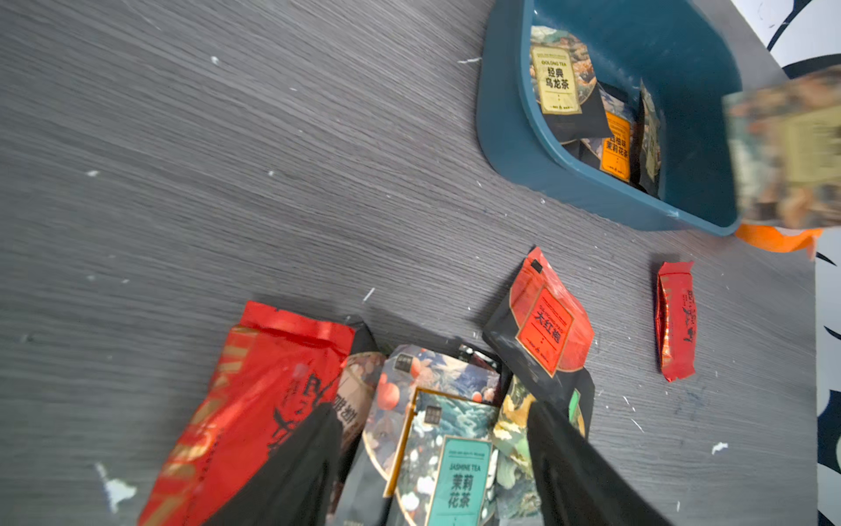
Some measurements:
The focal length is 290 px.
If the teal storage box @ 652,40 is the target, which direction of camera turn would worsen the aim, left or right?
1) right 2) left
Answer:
2)
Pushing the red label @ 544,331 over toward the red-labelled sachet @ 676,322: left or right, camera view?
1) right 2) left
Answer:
1)
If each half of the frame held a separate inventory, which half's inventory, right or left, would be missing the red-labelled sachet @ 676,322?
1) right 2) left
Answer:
2)
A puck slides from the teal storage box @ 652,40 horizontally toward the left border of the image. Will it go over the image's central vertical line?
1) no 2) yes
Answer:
2)
